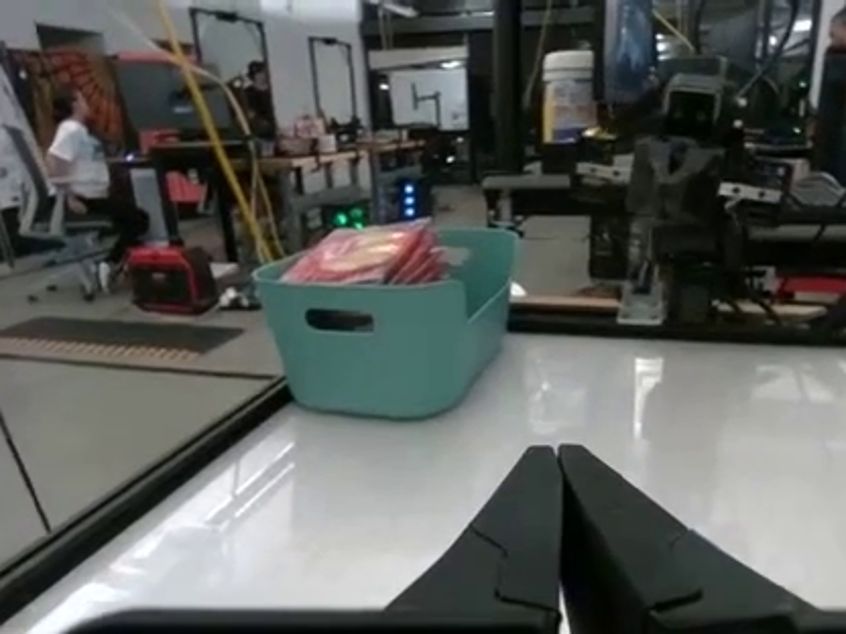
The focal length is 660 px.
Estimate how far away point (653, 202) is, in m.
0.54
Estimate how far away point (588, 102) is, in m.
1.27
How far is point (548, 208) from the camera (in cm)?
110.2
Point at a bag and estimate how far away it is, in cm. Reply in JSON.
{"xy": [169, 271], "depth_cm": 386.3}
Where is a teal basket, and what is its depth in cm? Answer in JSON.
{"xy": [391, 348], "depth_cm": 51.7}
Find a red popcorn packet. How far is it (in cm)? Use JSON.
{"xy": [358, 255], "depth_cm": 56.1}
